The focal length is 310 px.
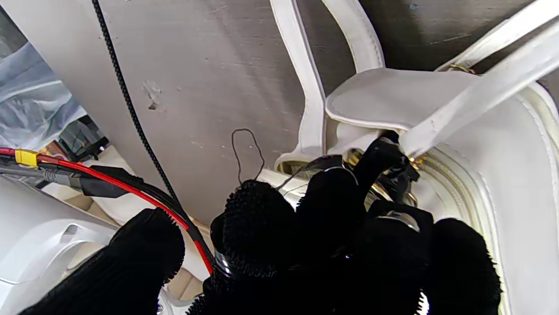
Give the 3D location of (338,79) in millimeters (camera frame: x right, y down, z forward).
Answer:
(43, -57, 241)

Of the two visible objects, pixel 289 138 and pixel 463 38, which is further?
pixel 289 138

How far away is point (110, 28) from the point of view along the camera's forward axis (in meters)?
0.438

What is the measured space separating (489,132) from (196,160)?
482 mm

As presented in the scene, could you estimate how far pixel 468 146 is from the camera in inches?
5.83

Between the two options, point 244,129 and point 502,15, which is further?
point 244,129

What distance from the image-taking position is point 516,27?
15.4 cm

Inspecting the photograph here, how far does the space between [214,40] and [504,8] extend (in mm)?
229

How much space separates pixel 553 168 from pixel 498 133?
47mm

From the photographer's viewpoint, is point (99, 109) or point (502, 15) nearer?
point (502, 15)

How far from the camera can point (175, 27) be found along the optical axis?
33.4 centimetres

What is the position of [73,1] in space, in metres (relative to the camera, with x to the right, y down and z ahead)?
(-0.300, -0.226, 0.461)

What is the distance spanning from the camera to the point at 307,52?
19.0 centimetres

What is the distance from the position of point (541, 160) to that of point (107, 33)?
49.8cm

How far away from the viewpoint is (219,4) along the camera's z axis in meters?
0.271

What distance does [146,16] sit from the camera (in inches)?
14.07

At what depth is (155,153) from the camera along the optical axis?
72.7 centimetres
